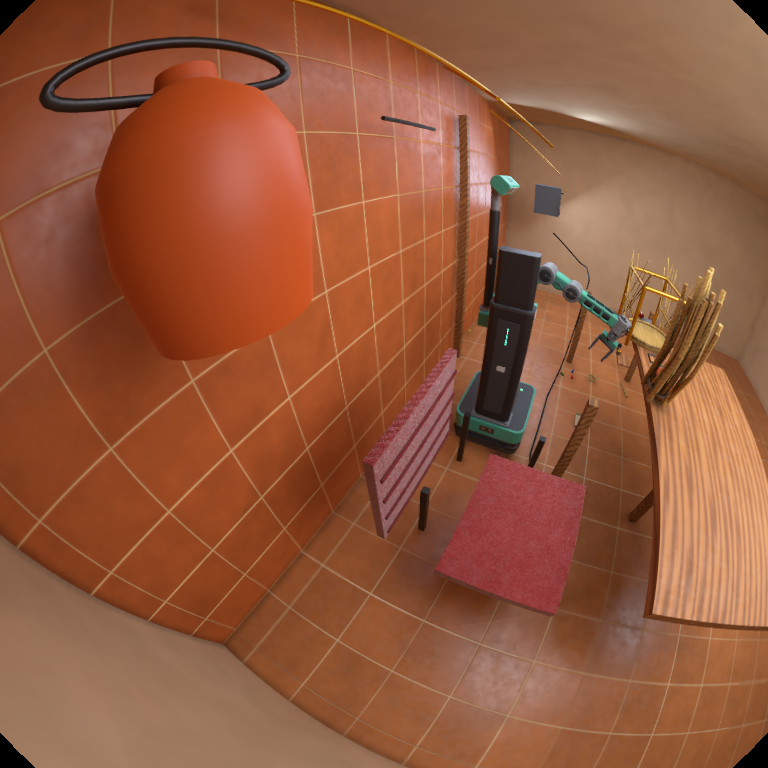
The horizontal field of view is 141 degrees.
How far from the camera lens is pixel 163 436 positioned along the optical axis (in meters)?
0.70

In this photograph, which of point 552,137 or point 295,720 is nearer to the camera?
point 295,720

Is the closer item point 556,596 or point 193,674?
point 193,674

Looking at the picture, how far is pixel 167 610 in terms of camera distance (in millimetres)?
751

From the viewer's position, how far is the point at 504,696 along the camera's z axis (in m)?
0.82

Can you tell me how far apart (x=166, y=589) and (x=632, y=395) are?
344.7 centimetres

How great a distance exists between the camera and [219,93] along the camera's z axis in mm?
201

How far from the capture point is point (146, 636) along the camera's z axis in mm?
562

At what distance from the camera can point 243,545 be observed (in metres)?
1.09

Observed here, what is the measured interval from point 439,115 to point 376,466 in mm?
1985

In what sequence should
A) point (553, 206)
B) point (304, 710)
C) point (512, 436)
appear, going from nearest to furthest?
1. point (304, 710)
2. point (512, 436)
3. point (553, 206)

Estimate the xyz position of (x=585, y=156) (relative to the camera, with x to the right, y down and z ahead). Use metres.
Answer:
(2.498, -2.820, 2.570)

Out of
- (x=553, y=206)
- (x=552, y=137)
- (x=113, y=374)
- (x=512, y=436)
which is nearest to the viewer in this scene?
(x=113, y=374)

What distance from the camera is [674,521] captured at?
2.151ft

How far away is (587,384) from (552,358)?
455 mm

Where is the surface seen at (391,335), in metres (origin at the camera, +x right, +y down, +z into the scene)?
(0.041, -0.267, 1.710)

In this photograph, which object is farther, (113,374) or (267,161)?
(113,374)

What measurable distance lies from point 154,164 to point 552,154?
4.42m

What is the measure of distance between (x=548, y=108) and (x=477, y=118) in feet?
2.90

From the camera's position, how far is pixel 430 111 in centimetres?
130.3

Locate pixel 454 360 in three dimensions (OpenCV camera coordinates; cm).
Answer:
(27.0, -9.0, 117.3)

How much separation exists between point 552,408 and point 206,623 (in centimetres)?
262.2

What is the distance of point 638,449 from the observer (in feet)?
5.86
